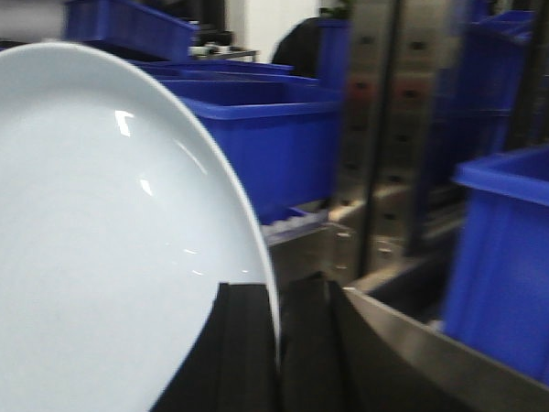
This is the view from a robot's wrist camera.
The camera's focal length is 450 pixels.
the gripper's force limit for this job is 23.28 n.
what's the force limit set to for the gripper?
23.28 n
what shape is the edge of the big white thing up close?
rounded and curved
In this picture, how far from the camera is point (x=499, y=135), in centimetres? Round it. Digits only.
93
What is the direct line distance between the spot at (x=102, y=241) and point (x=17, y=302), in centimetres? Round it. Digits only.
4
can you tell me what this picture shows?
a shiny white rounded object fills the left side up close, with blurry blue bins and metal framework behind it.
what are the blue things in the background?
plastic bins
